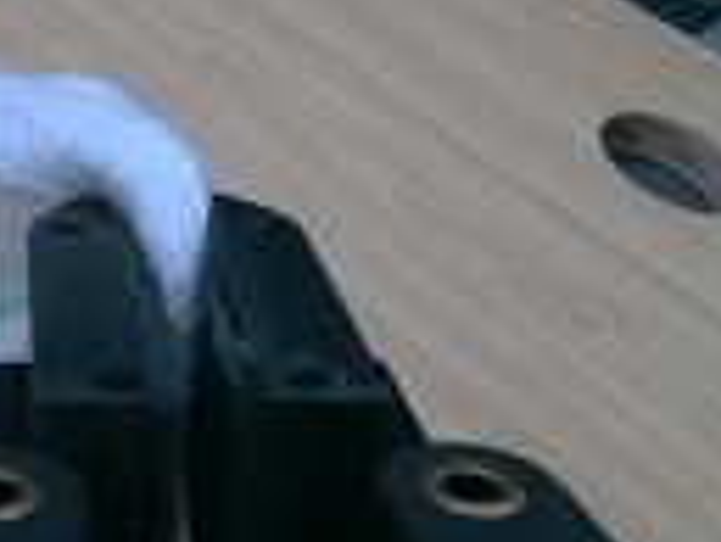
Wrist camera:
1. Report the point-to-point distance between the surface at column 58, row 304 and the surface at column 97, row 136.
About 3.4 centimeters.
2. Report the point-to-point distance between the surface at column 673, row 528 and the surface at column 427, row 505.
About 25.6 centimeters.
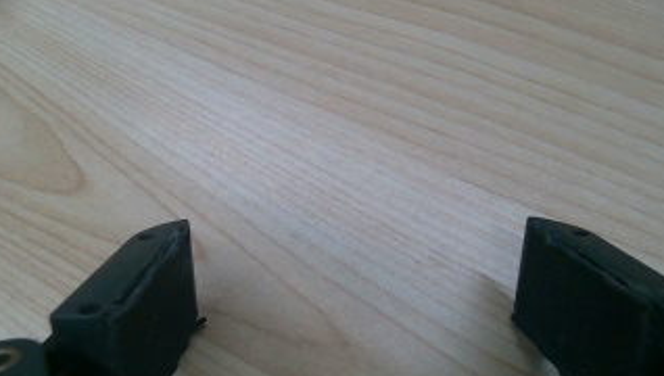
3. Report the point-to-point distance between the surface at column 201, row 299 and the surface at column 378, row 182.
About 5.4 centimeters.
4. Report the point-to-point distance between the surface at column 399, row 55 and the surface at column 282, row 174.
About 5.9 centimeters.
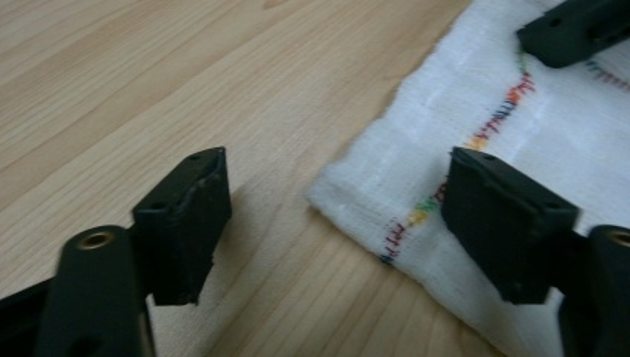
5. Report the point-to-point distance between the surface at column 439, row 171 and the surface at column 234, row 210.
About 6.3 centimeters.
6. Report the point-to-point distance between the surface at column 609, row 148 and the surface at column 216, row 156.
About 13.0 centimeters.
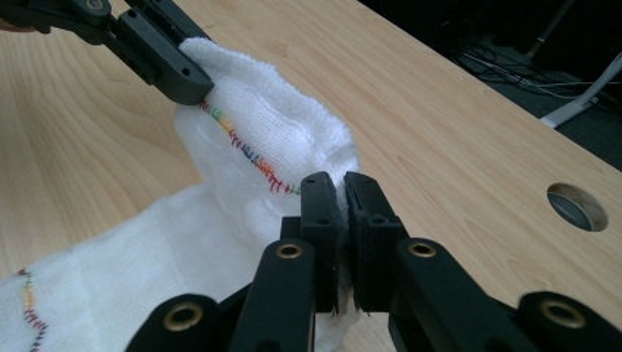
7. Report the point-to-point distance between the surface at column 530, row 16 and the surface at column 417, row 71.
About 185.8 centimeters.
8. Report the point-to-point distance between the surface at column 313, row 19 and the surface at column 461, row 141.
About 24.9 centimeters.
